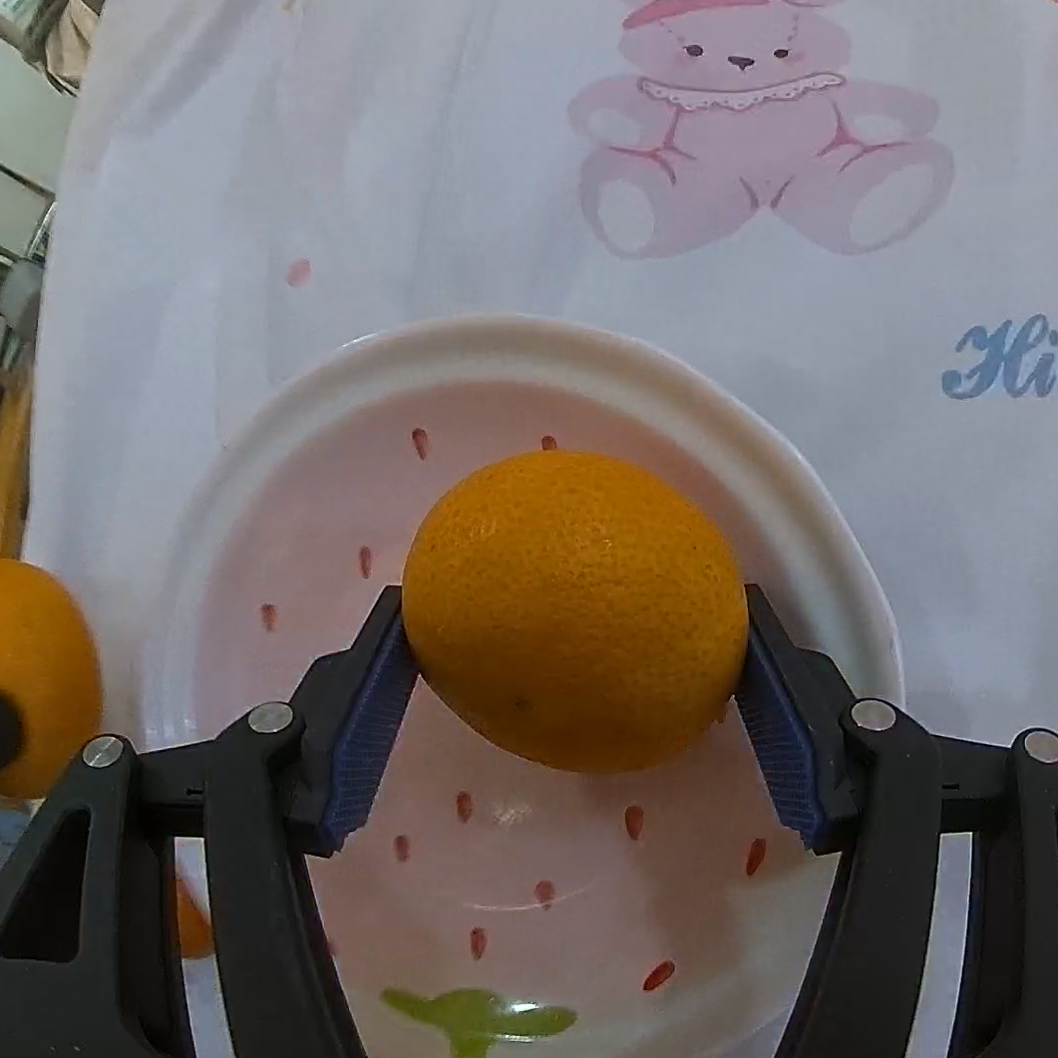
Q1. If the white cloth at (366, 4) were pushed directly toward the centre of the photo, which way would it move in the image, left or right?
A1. right

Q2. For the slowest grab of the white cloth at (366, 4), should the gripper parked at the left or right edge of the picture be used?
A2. right

